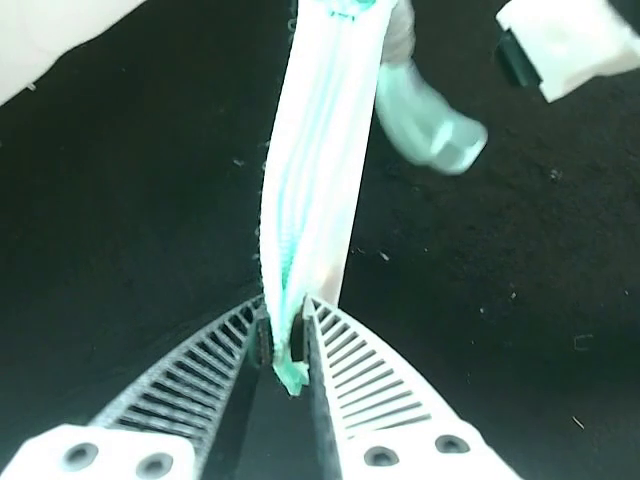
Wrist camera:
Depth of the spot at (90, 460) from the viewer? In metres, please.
0.074 m.
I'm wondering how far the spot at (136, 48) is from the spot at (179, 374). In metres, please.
0.393 m.
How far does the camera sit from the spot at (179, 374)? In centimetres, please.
9.8 cm.
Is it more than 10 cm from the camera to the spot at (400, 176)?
Yes.
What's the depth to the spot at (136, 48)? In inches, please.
16.1 in.
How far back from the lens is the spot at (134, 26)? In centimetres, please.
41.6 cm.
